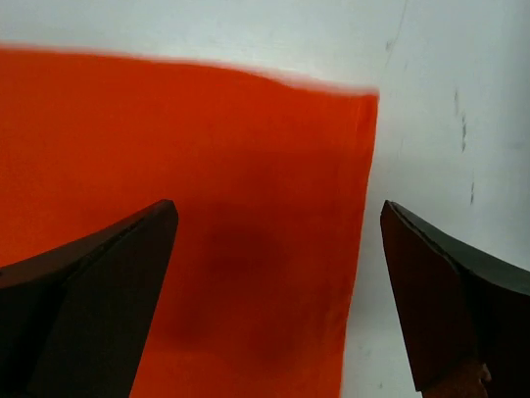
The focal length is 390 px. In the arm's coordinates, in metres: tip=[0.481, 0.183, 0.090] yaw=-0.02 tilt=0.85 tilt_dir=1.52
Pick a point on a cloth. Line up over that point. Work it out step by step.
Cloth: at (90, 138)
Where the gripper would land: (278, 193)
Offset right in the picture ≈ -0.103 m
Offset up in the picture ≈ 0.029 m
Picture right, in the arm's axes = (cos(yaw), sin(yaw)) = (cos(-0.02), sin(-0.02)) = (1.000, -0.020)
Picture up, in the arm's axes = (-sin(yaw), cos(yaw)) = (0.020, 1.000)
Move = offset right × picture right + offset up × picture up = -0.103 × (1.000, -0.020) + 0.029 × (0.020, 1.000) = (-0.102, 0.031) m
Goal = tip + move = (0.481, 0.183) + (-0.102, 0.031) = (0.379, 0.214) m
Distance to move = √((-0.102)² + 0.031²) = 0.107 m
Lined up to begin with (within 0.02 m)? 0.107 ≥ 0.02, so no
